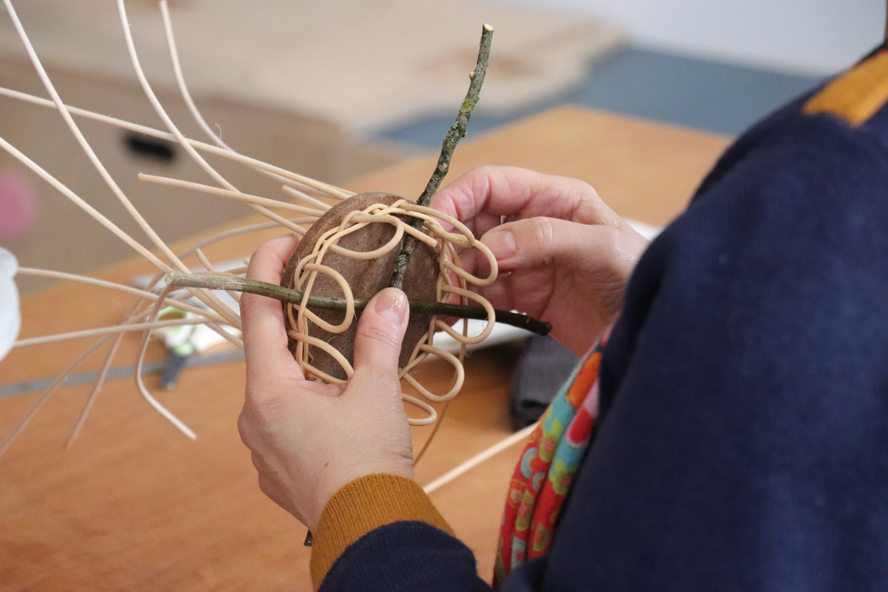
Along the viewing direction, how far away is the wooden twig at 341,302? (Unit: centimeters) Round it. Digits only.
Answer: 71
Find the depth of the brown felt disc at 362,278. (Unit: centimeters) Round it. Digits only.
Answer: 74
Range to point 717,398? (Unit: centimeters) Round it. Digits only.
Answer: 55
